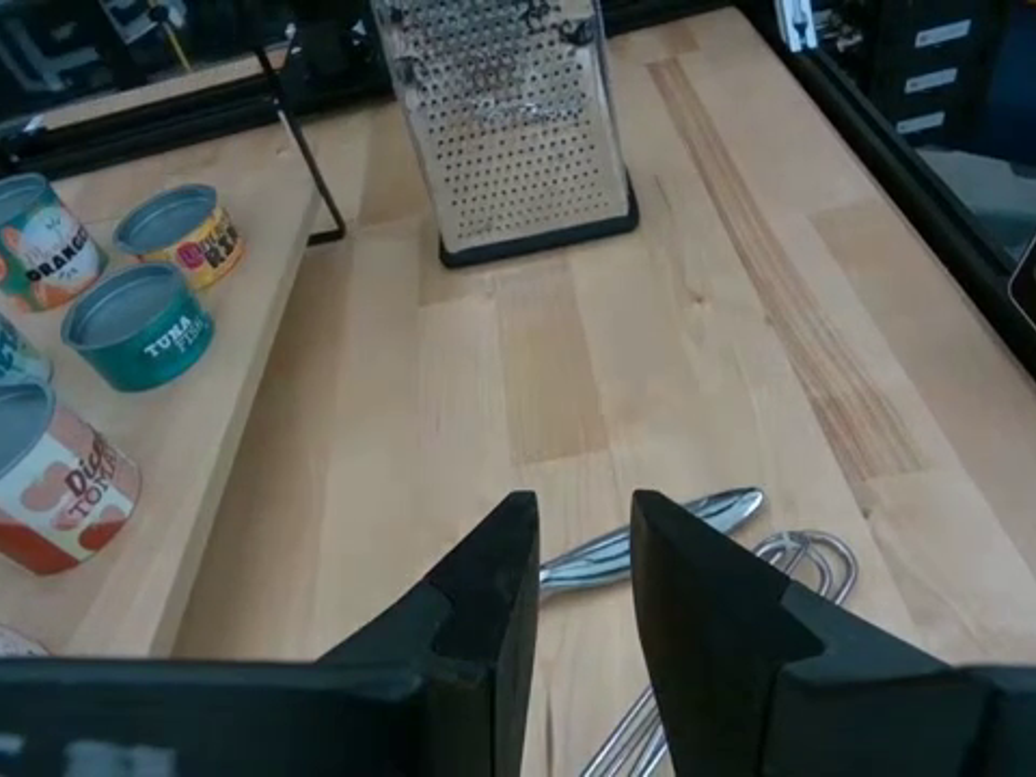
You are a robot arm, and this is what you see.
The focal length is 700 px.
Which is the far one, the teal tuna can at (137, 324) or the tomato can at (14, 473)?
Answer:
The teal tuna can.
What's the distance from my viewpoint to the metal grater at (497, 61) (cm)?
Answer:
35.9 centimeters.
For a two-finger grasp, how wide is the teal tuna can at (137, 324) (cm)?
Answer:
6.0 centimeters.
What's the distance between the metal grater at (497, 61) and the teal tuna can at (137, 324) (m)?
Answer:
0.228 meters.
